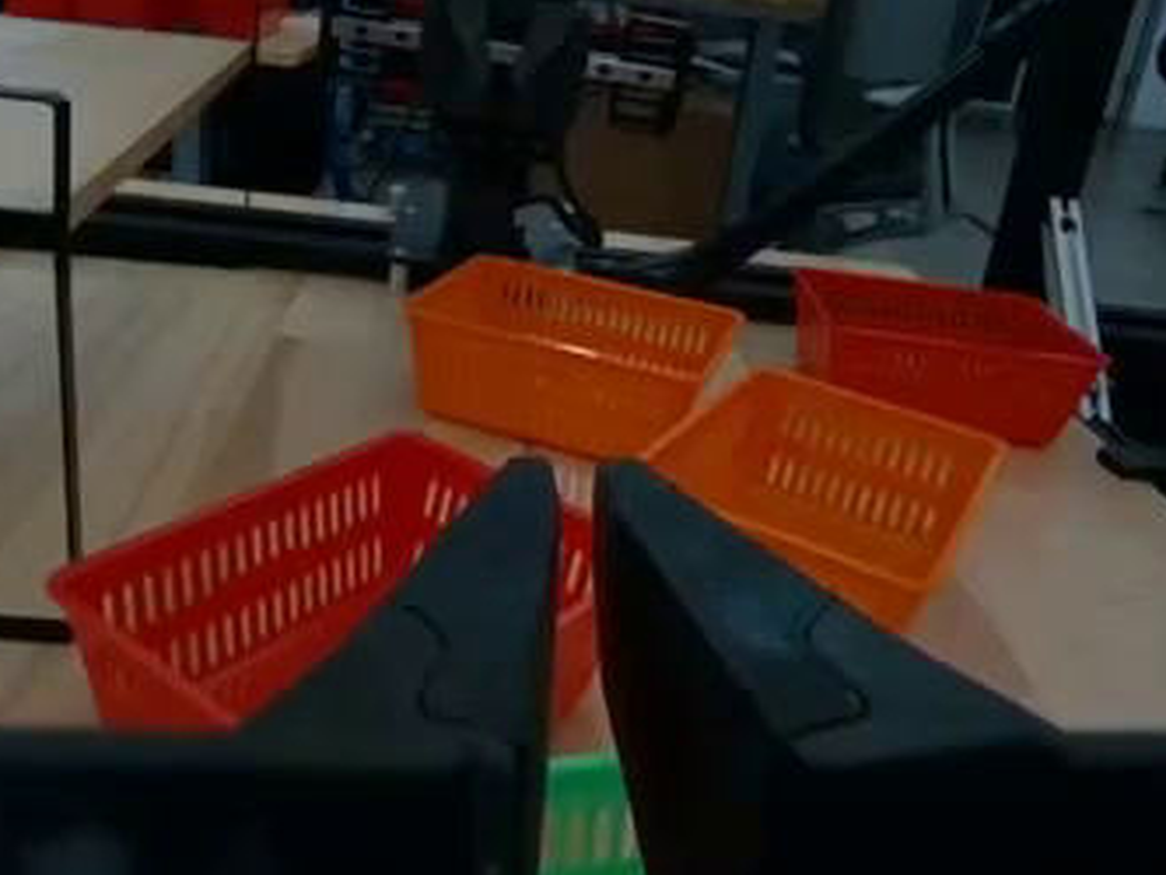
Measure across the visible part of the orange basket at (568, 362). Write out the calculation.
Real size ~ 14.1 cm
Edge pixels: (410, 323), (699, 393)
Size in the image = sqrt((699 - 410)**2 + (393 - 323)**2) = 297 px
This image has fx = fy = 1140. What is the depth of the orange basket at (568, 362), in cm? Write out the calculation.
Distance = focal length * real size / size in the image = 1140 * 14.1 / 297 = 54.1 cm
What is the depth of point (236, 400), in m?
0.560
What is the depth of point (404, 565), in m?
0.417
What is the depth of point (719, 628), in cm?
7.2
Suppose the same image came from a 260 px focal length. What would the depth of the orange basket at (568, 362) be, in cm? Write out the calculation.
Distance = focal length * real size / size in the image = 260 * 14.1 / 297 = 12.3 cm
